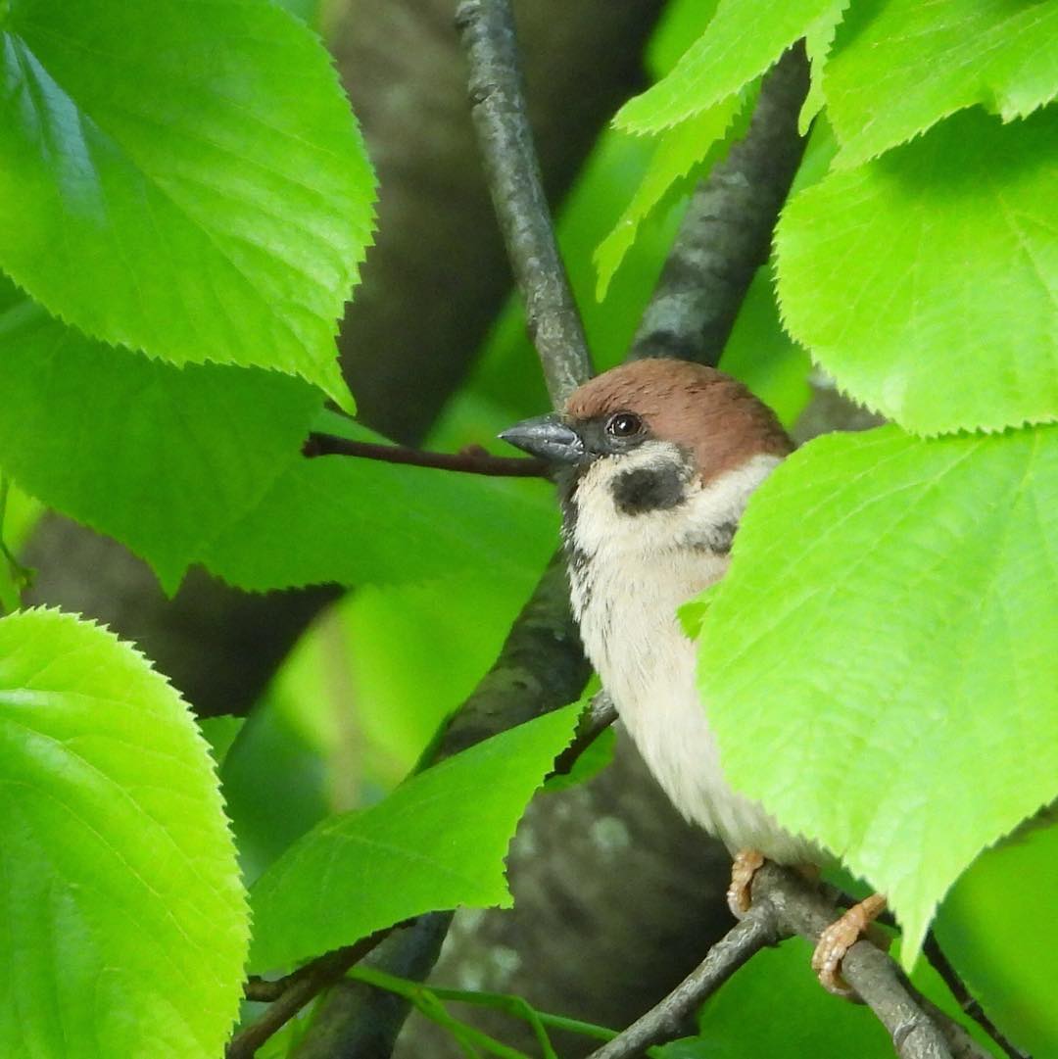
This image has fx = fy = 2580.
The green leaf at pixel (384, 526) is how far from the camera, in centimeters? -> The camera is 36.8 cm from the green leaf at pixel (384, 526).
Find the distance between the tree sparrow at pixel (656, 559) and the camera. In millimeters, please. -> About 352 mm from the camera.
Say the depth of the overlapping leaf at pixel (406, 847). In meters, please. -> Estimated at 0.278 m.
